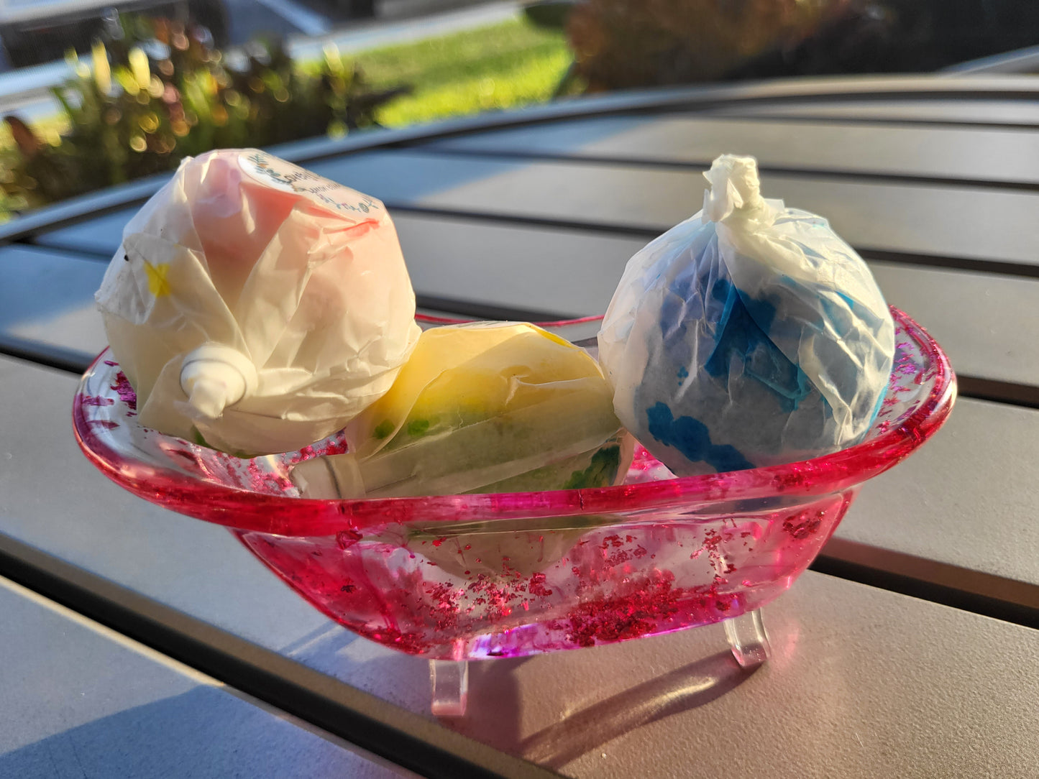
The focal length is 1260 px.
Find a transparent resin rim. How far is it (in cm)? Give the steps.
Pixel: (528, 506)
Edges: (116, 481), (940, 425)
Span in the image = √((940 - 116)² + (481 - 425)²) = 826 px
Actual span ≈ 15.4 cm
Depth = focal length · actual span / span in the image = 1260 · 15.4 / 826 = 23.5 cm
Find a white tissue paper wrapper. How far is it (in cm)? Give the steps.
Pixel: (258, 305)
Edges: (95, 296), (413, 308)
Span in the image = √((413 - 95)² + (308 - 296)²) = 318 px
Actual span ≈ 6.2 cm
Depth = focal length · actual span / span in the image = 1260 · 6.2 / 318 = 24.6 cm
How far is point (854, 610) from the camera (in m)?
0.295
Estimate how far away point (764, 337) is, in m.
0.248
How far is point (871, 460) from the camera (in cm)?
24.0
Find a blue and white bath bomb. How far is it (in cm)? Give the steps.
Pixel: (745, 335)
Edges: (695, 473), (792, 211)
Span in the image = √((792 - 695)² + (473 - 211)²) = 279 px
Actual span ≈ 5.6 cm
Depth = focal length · actual span / span in the image = 1260 · 5.6 / 279 = 25.3 cm
